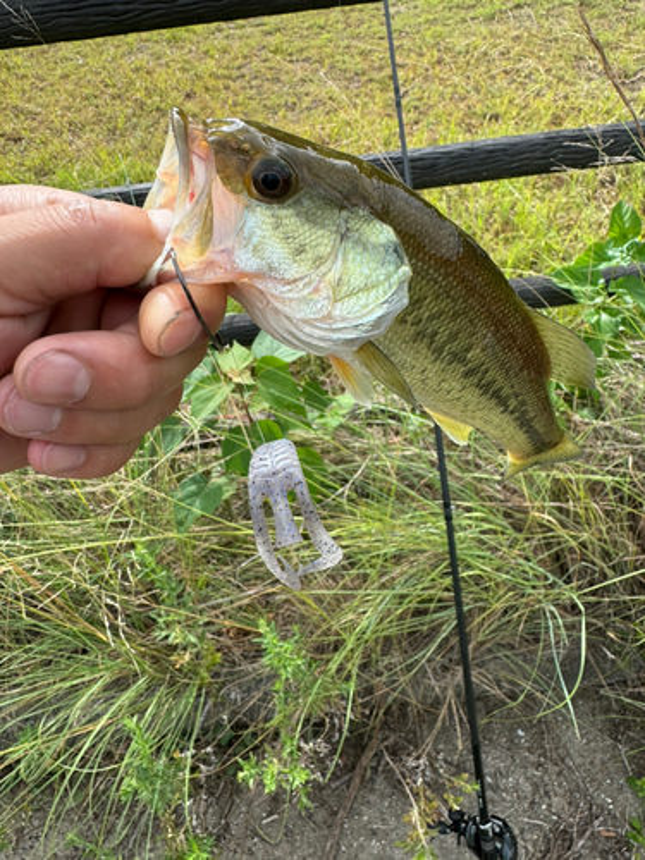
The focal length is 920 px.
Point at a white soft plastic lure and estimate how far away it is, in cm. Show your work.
Position in the image: (276, 489)
Edges: (265, 444), (298, 590)
Span in the image = √((298 − 265)² + (590 − 444)²) = 150 px
Actual span ≈ 4.0 cm
Depth = focal length × actual span / span in the image = 920 × 4.0 / 150 = 24.5 cm
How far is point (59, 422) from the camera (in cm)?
26.0
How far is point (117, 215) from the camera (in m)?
0.234
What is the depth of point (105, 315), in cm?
27.0
